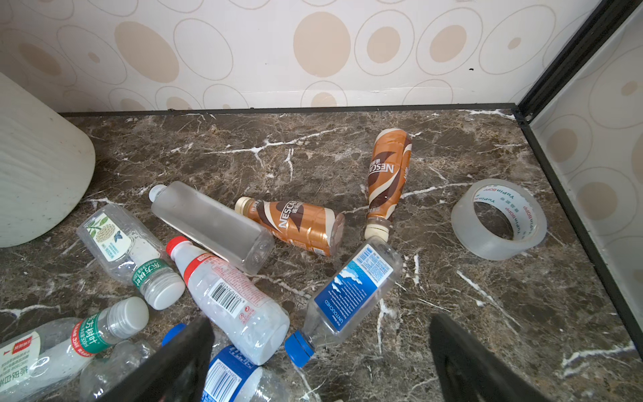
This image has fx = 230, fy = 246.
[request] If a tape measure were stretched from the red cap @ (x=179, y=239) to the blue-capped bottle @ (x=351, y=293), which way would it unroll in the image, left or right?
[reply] right
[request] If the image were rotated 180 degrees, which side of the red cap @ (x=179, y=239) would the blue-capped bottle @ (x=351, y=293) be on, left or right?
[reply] left
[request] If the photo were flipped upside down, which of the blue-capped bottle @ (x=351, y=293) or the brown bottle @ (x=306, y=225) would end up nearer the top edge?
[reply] the blue-capped bottle
